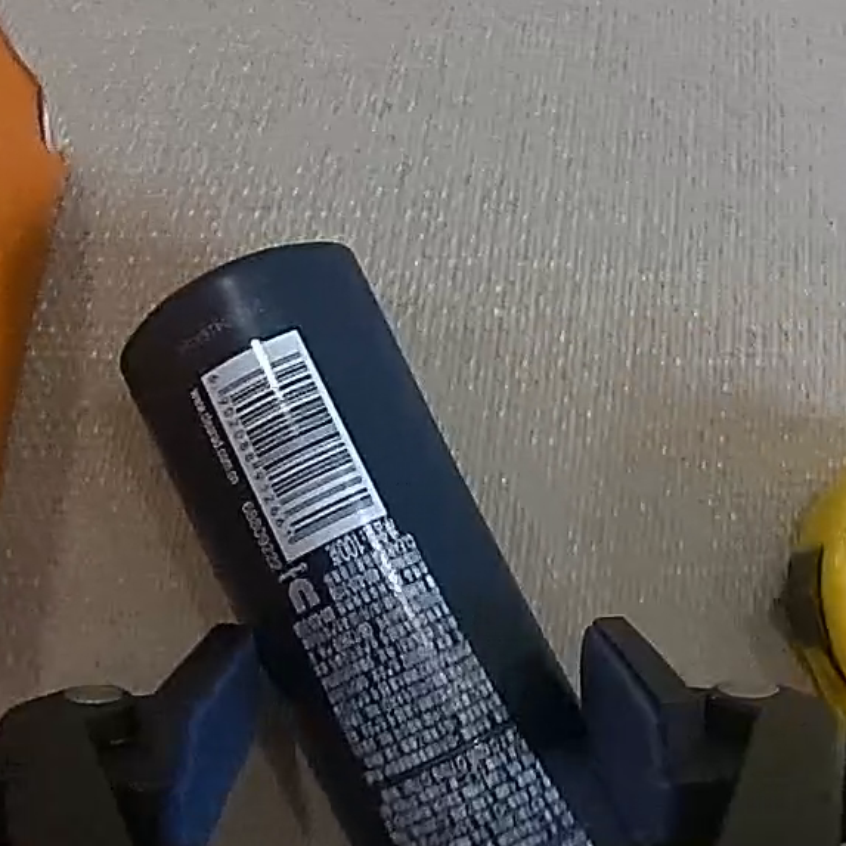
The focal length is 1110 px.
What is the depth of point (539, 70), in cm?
21.5
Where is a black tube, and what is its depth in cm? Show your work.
Position in the image: (273, 387)
Edge pixels: (287, 694), (512, 579)
Size in the image = √((512 − 287)² + (694 − 579)²) = 253 px
Physical size ≈ 3.3 cm
Distance from the camera = focal length × physical size ÷ size in the image = 1110 × 3.3 ÷ 253 = 14.5 cm
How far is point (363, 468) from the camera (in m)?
0.143
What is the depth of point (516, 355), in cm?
19.7
